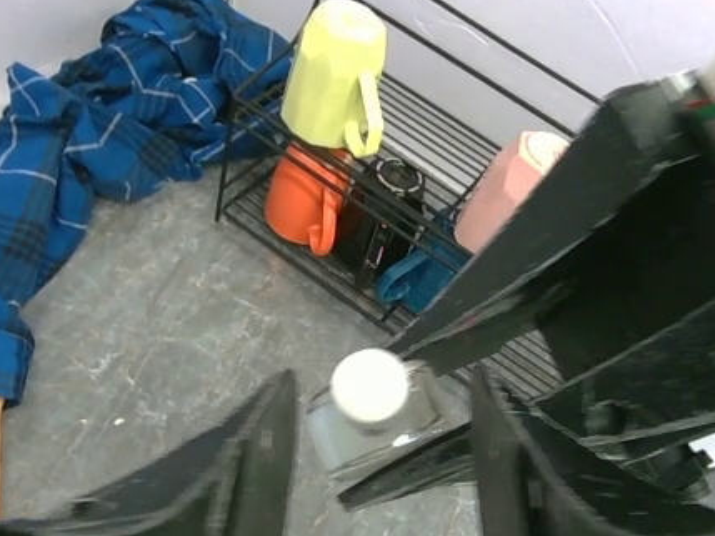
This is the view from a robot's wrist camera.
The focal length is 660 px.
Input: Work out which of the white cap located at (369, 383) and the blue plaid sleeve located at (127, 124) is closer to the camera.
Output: The white cap.
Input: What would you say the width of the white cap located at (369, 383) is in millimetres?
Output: 15 mm.
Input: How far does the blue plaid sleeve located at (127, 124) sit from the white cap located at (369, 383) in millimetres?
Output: 628 mm.
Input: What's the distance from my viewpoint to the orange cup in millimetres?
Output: 661 mm.
